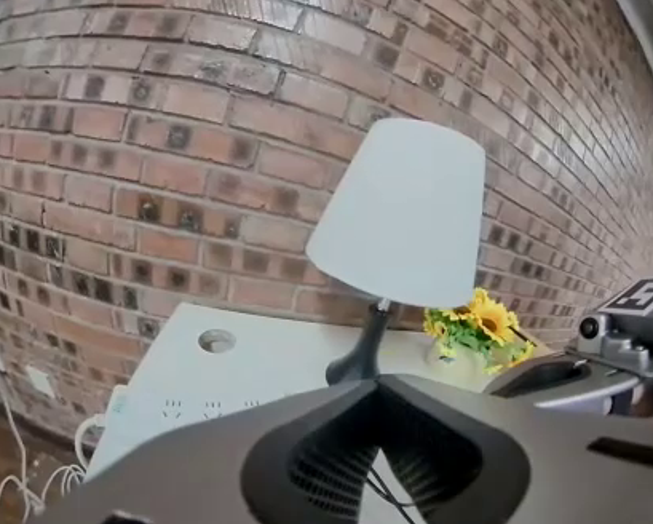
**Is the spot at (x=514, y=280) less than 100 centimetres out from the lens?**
yep

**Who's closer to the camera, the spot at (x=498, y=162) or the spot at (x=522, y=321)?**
the spot at (x=498, y=162)

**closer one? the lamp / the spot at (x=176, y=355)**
the lamp

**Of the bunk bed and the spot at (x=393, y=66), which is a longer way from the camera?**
no bunk bed in this image

